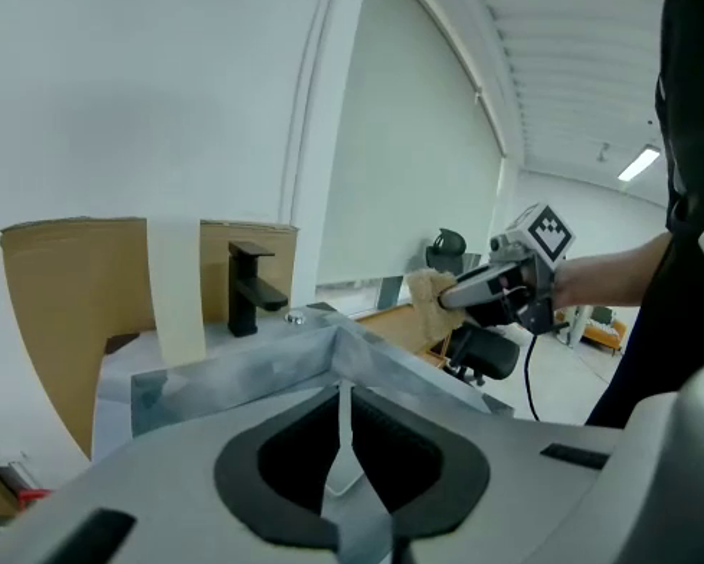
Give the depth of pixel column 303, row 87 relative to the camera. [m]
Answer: about 0.42 meters
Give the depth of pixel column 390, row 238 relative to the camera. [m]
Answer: about 1.17 meters
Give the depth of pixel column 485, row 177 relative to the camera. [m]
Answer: about 2.29 meters
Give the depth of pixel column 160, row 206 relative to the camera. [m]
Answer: about 0.31 meters
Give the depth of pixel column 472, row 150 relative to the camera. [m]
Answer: about 1.78 meters
